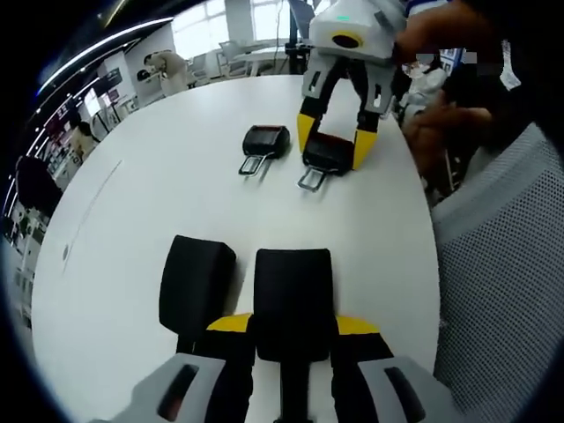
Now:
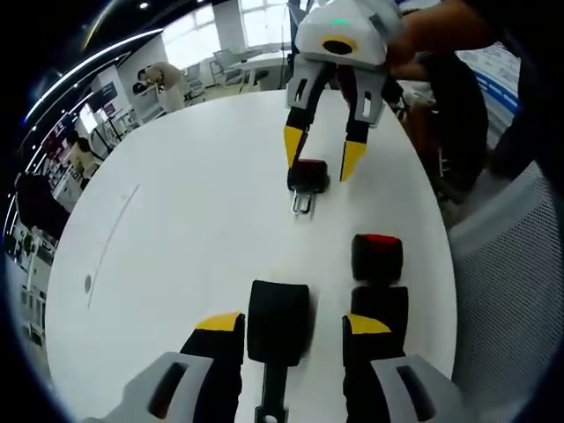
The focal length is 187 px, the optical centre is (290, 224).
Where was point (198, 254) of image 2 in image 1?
[151, 218]
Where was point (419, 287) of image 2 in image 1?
[388, 275]
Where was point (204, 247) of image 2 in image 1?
[156, 211]
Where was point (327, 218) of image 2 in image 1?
[280, 186]
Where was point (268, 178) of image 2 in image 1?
[230, 148]
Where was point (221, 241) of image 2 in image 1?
[172, 206]
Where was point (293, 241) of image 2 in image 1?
[238, 207]
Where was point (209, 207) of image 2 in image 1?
[170, 175]
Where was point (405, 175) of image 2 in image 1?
[384, 151]
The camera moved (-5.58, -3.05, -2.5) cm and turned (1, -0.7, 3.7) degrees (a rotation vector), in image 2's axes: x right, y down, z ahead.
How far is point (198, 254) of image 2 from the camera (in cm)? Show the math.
Match in image 1: (151, 218)
Lens distortion: too large to triangulate
Estimated depth: about 21.2 cm
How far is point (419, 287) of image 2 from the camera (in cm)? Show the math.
Match in image 1: (388, 275)
Lens distortion: too large to triangulate
Estimated depth: about 16.7 cm
